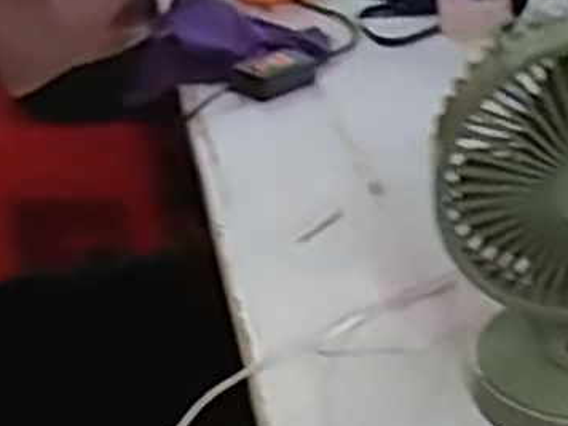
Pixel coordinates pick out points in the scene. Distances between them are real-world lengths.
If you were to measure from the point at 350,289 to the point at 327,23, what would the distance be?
0.533 m

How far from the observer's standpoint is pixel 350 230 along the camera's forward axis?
0.824m

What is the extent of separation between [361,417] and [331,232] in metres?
0.224

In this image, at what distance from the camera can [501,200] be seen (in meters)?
0.606

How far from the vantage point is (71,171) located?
165.2cm

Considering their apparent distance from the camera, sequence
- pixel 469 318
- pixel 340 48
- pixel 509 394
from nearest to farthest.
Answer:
pixel 509 394 < pixel 469 318 < pixel 340 48

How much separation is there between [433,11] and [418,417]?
0.660 meters

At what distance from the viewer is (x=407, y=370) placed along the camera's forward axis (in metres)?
0.656

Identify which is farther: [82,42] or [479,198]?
[82,42]

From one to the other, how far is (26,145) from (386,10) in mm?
644

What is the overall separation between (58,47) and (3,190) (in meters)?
0.250

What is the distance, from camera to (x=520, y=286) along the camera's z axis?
61.0 cm

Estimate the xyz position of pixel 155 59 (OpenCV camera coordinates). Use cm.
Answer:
(-13.9, -16.5, 117.9)

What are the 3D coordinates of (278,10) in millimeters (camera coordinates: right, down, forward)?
(-6, -234, 1259)

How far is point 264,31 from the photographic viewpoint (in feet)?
3.804

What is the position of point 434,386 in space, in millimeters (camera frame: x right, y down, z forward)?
(91, 105, 639)

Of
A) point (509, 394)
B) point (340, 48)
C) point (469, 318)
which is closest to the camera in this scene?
point (509, 394)

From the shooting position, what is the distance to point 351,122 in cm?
98.2

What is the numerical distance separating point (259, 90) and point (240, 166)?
14.2 centimetres

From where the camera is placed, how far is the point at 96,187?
1687 millimetres

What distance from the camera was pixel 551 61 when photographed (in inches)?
21.77

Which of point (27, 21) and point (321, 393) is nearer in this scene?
point (321, 393)

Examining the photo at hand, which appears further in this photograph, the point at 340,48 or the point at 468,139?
the point at 340,48
